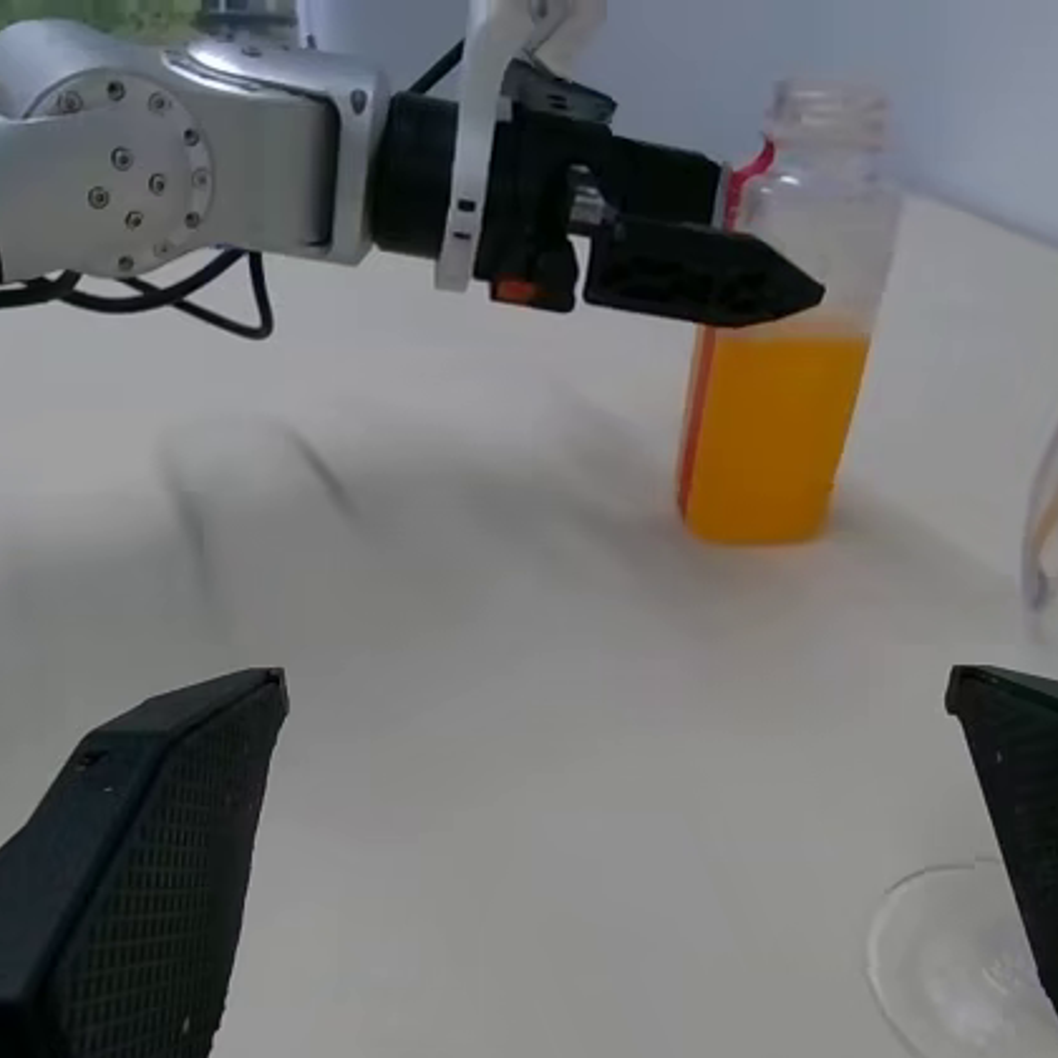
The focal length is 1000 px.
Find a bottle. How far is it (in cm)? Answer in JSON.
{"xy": [774, 389], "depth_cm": 34.4}
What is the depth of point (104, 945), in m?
0.062
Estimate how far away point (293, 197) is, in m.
0.309
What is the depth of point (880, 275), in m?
0.337
